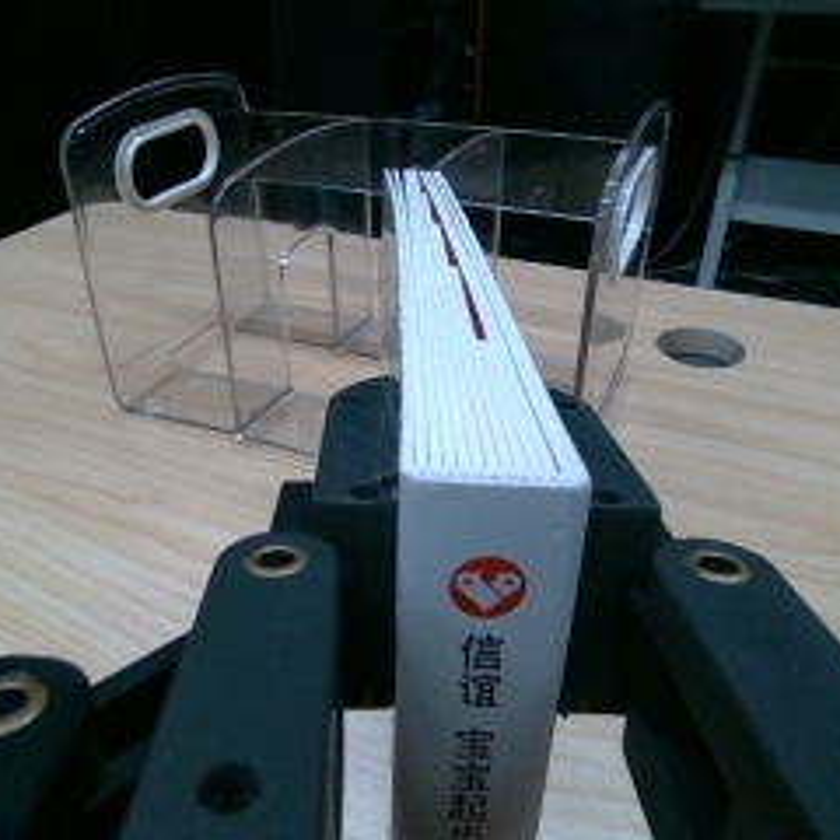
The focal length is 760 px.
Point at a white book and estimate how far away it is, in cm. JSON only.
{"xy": [491, 474], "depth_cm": 7.1}
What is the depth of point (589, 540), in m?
0.08
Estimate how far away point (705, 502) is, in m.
0.33
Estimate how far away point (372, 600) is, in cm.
8.2
